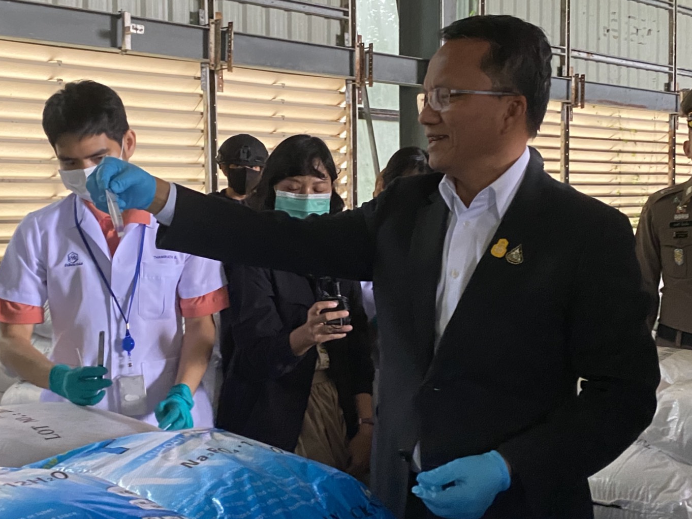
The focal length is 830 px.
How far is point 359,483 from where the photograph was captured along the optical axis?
1.53 metres

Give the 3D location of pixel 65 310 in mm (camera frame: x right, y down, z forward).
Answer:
(-665, 121, 1987)

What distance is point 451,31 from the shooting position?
56.9 inches

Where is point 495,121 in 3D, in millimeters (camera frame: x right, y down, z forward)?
(254, -234, 1414)

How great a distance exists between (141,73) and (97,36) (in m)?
0.42

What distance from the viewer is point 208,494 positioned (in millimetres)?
1313

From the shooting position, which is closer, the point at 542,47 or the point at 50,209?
the point at 542,47

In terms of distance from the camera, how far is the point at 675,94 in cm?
941

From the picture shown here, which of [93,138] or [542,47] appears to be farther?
[93,138]

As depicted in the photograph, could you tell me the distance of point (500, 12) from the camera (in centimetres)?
746

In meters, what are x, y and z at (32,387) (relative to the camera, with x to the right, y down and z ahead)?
(-0.81, 0.33, 2.18)

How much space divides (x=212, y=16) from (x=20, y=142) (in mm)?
1473

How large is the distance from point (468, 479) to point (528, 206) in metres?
0.46

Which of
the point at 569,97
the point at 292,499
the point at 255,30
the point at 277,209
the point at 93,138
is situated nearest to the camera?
the point at 292,499

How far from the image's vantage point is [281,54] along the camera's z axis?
18.6 feet

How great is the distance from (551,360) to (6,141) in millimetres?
4002

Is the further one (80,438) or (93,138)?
(93,138)

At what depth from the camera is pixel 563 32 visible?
799 centimetres

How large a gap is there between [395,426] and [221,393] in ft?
3.15

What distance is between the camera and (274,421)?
2246mm

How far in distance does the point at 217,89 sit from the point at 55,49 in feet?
3.61

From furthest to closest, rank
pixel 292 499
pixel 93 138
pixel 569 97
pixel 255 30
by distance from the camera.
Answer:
pixel 569 97, pixel 255 30, pixel 93 138, pixel 292 499

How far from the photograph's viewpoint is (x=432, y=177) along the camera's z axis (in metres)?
1.57
